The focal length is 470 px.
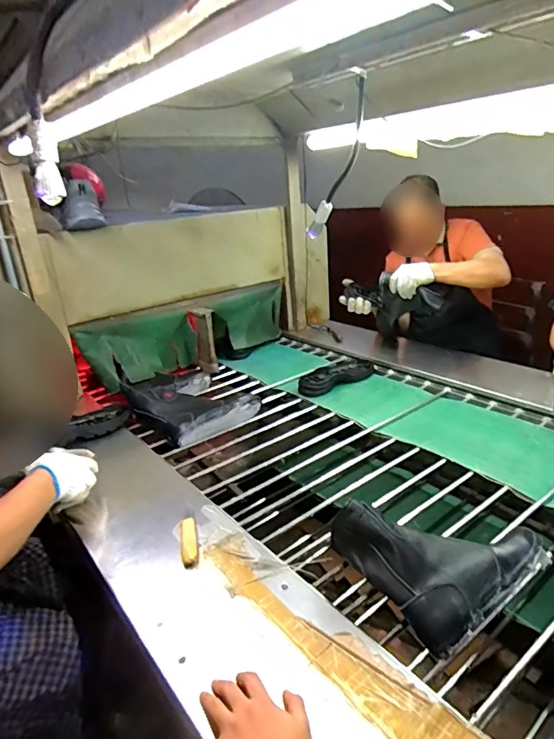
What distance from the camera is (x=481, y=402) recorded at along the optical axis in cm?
131.9

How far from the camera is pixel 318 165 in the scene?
5.706 feet

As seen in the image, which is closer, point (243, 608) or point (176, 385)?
point (243, 608)

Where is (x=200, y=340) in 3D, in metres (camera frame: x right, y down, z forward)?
(-0.268, -0.102, 1.644)

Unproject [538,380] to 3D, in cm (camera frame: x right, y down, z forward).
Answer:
(78.6, 3.3, 141.5)

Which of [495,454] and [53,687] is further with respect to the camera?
[495,454]

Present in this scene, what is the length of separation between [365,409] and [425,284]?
20.64 inches

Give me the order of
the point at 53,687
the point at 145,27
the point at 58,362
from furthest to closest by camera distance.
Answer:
1. the point at 58,362
2. the point at 53,687
3. the point at 145,27

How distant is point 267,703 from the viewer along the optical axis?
54.5 cm

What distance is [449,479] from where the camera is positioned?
1031 millimetres

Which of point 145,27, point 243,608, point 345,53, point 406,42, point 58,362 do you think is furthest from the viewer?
point 58,362

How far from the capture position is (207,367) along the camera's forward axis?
1.637 metres

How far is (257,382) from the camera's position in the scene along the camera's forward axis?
62.47 inches

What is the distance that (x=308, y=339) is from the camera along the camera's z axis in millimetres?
1895

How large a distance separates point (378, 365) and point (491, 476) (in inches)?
26.18

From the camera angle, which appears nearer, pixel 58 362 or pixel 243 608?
pixel 243 608

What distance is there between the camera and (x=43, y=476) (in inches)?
31.07

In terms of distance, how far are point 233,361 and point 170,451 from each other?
2.067 ft

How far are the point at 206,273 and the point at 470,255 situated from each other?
0.963m

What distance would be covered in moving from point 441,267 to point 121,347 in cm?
107.0

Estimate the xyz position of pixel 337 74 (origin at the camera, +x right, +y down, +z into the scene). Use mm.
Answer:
(150, -738, 1181)

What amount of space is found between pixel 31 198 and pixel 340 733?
1.305 m

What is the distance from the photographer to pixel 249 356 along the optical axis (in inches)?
70.52
